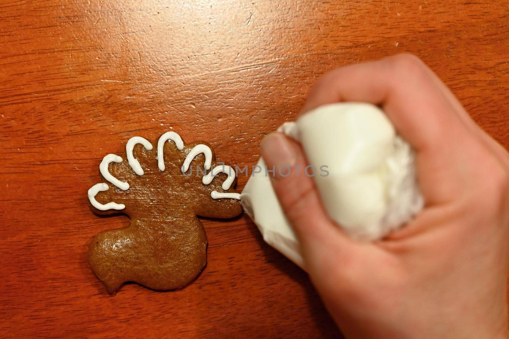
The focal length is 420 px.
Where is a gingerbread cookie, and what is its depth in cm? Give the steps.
Position in the image: (158, 211)
Edges: (112, 292), (198, 142)
Span in pixels = √((198 − 112)² + (292 − 142)²) = 173 px
Physical span ≈ 10.2 cm
Distance = focal length × physical span ÷ span in pixels = 420 × 10.2 ÷ 173 = 24.8 cm
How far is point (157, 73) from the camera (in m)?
0.260
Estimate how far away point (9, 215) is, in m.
0.256
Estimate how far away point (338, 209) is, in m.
0.167
